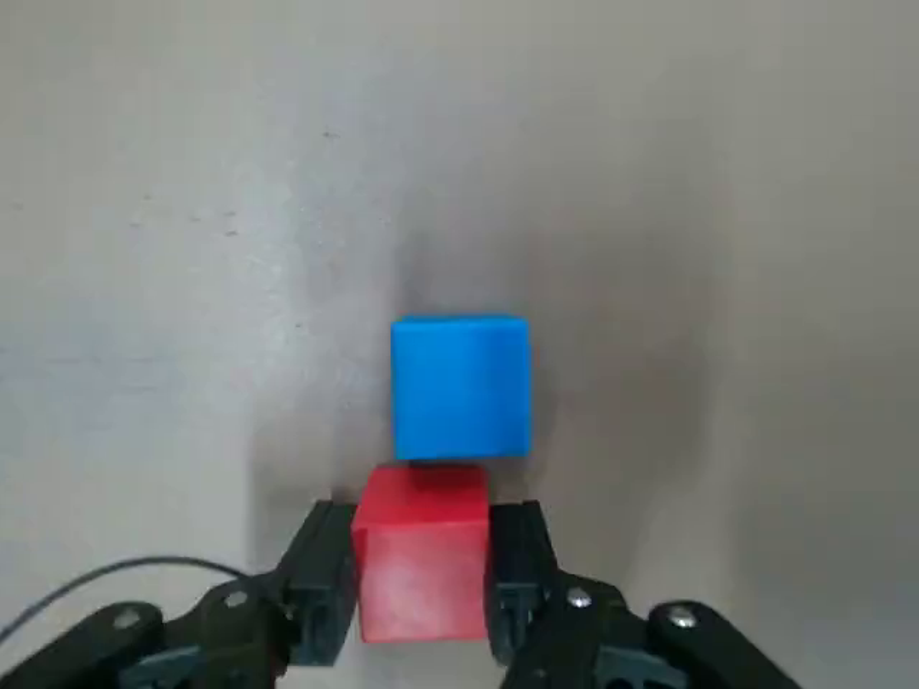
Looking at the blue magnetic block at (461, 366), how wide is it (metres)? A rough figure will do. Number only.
0.03
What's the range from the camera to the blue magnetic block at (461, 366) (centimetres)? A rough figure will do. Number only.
14
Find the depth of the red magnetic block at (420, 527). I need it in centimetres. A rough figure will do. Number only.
13
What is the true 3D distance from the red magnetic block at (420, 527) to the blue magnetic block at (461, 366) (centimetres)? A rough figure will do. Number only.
4
